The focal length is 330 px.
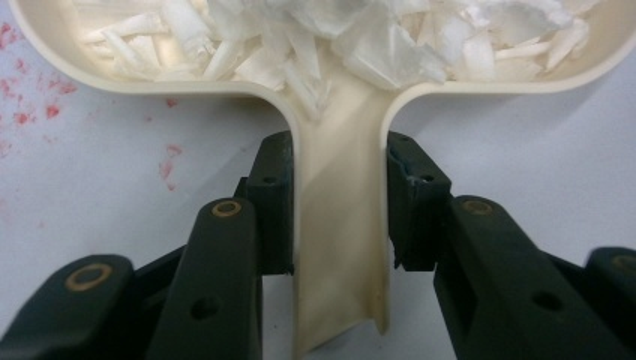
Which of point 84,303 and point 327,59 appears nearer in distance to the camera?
point 84,303

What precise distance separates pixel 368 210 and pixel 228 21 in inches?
2.64

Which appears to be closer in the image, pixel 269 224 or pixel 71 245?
pixel 269 224

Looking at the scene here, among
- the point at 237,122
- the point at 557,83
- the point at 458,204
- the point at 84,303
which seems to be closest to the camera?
the point at 84,303

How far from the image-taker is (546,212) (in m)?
0.11

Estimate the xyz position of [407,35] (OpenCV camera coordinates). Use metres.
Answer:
(0.024, -0.040, 0.089)

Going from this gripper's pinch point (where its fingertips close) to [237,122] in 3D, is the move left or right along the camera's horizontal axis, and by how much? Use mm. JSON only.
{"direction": "left", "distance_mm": 31}

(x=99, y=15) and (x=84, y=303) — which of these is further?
(x=99, y=15)

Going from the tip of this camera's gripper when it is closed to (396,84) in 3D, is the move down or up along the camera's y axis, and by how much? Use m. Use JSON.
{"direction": "up", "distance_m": 0.022}

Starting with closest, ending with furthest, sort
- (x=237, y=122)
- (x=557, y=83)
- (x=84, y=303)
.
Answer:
(x=84, y=303)
(x=557, y=83)
(x=237, y=122)

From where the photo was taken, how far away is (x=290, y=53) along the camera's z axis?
0.307 ft

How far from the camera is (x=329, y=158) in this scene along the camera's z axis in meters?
0.10

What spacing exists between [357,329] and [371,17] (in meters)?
0.09

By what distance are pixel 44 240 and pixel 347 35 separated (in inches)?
4.75

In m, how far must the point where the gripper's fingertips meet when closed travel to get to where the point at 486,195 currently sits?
0.06

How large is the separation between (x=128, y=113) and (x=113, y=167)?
1.9 centimetres

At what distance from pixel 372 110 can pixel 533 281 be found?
0.204 feet

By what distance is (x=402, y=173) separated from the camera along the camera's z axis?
7.5 centimetres

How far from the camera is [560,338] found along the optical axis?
4.1 centimetres

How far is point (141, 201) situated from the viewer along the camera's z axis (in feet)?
0.36

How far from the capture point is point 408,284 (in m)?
0.11

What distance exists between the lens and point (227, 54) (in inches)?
3.70

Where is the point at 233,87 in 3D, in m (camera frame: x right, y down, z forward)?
(-0.022, -0.024, 0.084)

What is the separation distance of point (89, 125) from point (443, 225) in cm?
11.3

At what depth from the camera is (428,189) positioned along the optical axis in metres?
0.07

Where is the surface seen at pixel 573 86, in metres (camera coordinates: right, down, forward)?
(0.069, -0.025, 0.087)

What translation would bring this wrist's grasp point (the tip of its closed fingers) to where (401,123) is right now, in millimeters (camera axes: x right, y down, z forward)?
(23, -14, 0)
